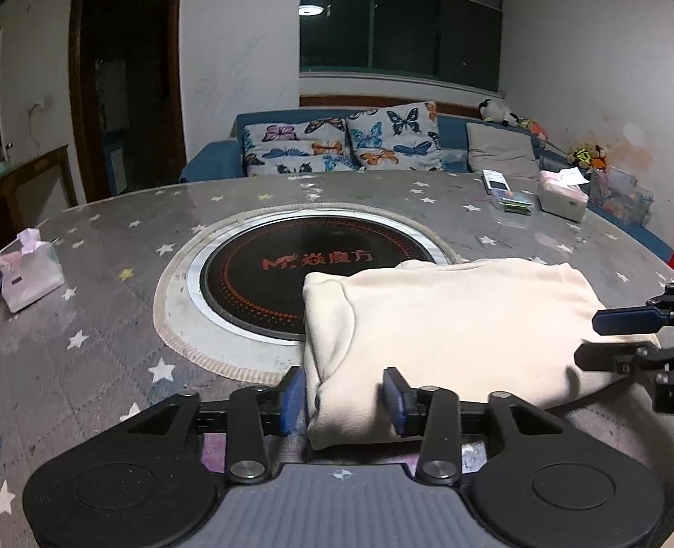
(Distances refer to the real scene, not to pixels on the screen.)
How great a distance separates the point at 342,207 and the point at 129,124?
12.599 feet

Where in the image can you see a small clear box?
(510,196)

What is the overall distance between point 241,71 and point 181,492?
7.492 ft

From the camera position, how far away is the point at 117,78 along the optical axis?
2.681 m

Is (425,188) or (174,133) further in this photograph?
(174,133)

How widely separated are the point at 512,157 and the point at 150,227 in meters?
2.428

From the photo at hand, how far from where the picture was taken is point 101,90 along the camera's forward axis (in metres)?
2.660

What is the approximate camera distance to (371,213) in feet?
1.473

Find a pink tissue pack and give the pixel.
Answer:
(28, 272)

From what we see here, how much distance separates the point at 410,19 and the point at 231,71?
5.852 feet

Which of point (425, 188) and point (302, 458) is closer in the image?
point (302, 458)

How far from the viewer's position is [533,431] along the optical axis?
2.77 inches

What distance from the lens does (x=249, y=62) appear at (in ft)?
5.782

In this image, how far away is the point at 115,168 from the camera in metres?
2.671

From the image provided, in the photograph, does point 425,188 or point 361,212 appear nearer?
point 361,212

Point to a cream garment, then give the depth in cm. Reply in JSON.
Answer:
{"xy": [453, 320], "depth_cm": 21.4}

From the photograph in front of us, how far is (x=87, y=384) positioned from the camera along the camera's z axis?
18.1cm

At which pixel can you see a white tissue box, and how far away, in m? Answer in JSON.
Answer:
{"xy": [563, 196], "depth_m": 0.471}

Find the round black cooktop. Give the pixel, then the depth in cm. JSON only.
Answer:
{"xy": [298, 267], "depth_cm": 32.8}

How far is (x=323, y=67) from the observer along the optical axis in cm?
245.6

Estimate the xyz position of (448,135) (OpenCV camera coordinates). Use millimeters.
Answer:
(779, -995, 2100)

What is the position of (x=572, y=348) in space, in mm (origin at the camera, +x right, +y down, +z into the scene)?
(165, 49, 182)
